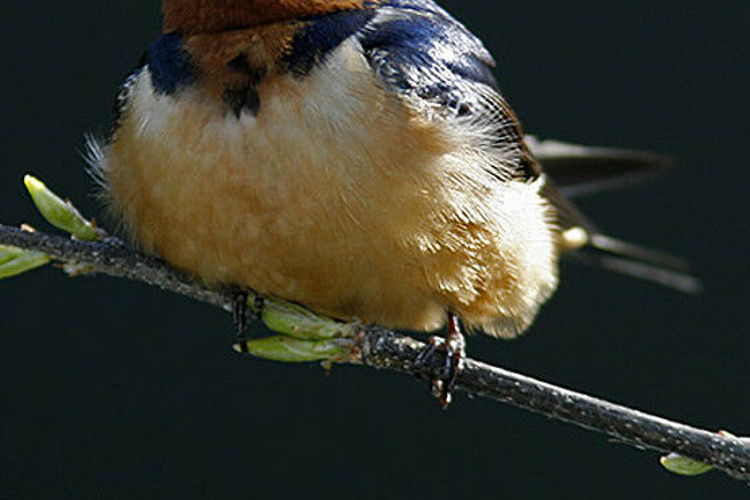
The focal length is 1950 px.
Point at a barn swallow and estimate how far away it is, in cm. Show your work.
Position in the image: (344, 135)
Edge pixels: (162, 10), (687, 289)
Apparent span = √((687 - 162)² + (289 - 10)²) = 595 px
Physical span ≈ 8.3 cm
Depth = focal length · physical span / apparent span = 1950 · 8.3 / 595 = 27.2 cm
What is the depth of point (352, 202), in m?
0.27
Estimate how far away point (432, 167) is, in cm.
27.2
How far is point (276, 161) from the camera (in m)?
0.27
